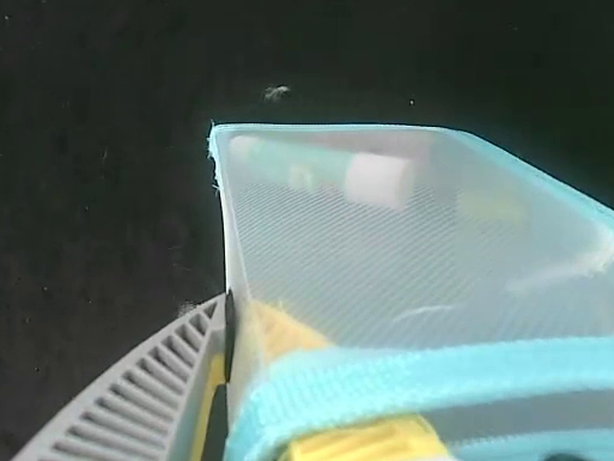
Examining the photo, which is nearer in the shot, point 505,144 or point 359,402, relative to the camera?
point 359,402

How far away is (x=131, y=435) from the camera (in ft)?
0.295

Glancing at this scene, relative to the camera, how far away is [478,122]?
295 millimetres

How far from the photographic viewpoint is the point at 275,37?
28.2 centimetres

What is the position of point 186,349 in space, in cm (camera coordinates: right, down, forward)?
(-2.6, 2.5, 11.4)

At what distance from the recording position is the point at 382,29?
287mm

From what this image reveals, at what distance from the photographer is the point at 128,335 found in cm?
28.0

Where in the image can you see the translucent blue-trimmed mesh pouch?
(421, 243)

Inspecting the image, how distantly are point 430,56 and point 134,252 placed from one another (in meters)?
0.185

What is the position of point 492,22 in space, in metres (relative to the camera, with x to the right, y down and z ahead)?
(0.098, -0.110, 0.293)

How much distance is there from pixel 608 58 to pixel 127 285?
0.928ft

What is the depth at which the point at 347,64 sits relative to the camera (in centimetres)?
28.6

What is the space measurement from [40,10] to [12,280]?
0.451 feet

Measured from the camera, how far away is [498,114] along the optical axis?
295mm

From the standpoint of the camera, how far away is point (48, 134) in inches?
10.75

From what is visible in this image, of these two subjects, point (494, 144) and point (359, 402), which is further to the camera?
point (494, 144)

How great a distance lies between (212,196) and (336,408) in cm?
20.3
